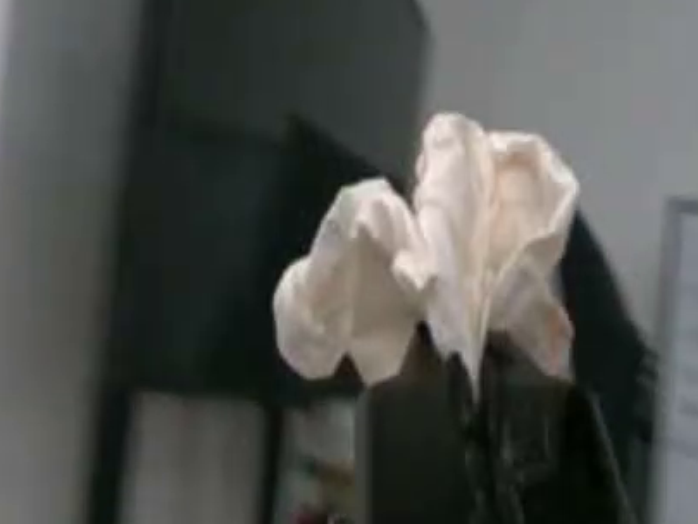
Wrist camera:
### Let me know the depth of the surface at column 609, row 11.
274.8cm.

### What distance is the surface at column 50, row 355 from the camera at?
98.8cm.

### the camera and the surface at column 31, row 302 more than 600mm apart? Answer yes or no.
Yes

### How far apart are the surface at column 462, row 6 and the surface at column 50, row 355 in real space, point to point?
roughly 217.5cm

